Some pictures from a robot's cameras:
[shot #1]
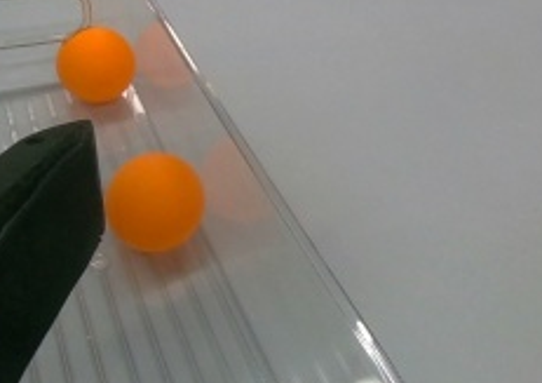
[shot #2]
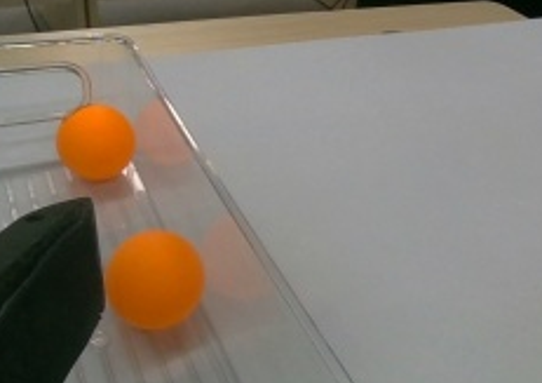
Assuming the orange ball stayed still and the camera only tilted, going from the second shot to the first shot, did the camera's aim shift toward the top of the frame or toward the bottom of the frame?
toward the bottom of the frame
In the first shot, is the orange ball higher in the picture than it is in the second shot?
yes
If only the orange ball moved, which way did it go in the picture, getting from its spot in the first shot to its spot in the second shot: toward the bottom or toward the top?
toward the bottom
